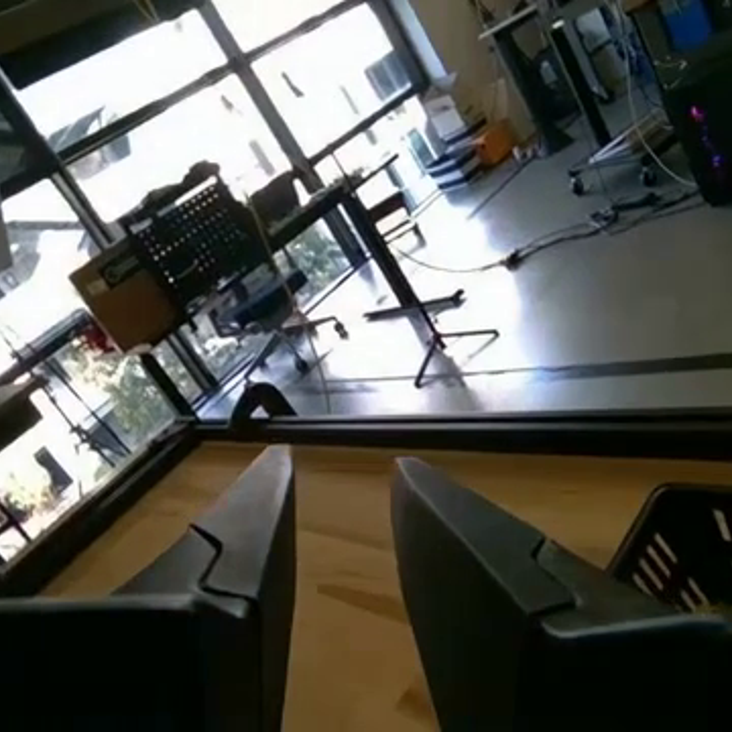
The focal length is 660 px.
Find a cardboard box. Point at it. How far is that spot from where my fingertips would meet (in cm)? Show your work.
Where the fingertips would meet: pixel (361, 478), depth ~ 10.9 cm
Cardboard box: pixel (125, 295), depth ~ 250.6 cm
Forward = object depth - fingertip depth = 250.6 - 10.9 = 239.7 cm
Right of the fingertips ~ -66.6 cm
Down from the fingertips ~ -28.5 cm
Straight-line distance = sqrt(forward**2 + right**2 + down**2) = sqrt(239.7**2 + (-66.6)**2 + (-28.5)**2) = 250.4 cm
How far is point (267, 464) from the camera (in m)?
0.098
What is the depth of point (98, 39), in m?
3.897
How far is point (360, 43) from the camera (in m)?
4.677
